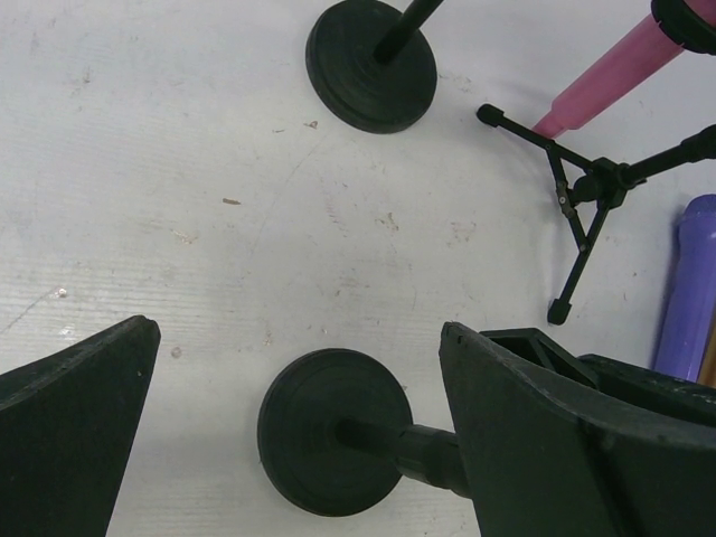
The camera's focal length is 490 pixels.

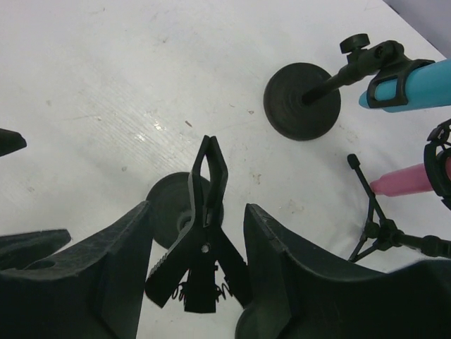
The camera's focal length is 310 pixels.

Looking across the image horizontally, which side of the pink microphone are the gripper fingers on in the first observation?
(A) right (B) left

(B) left

